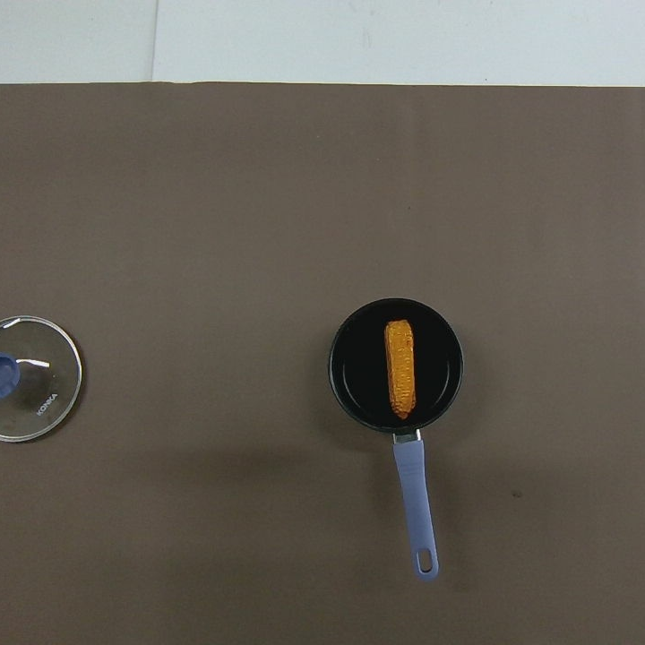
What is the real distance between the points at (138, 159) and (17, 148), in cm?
18.8
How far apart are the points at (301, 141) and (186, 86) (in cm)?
19.3
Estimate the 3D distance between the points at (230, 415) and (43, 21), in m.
0.677
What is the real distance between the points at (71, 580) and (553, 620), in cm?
64.7
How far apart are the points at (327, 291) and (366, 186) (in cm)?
16.8
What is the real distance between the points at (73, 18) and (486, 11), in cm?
64.0
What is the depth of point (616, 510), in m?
0.849
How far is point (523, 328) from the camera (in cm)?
88.3
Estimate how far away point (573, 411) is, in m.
0.866
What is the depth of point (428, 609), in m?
0.827
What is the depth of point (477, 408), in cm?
86.5
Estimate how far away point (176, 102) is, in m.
0.922
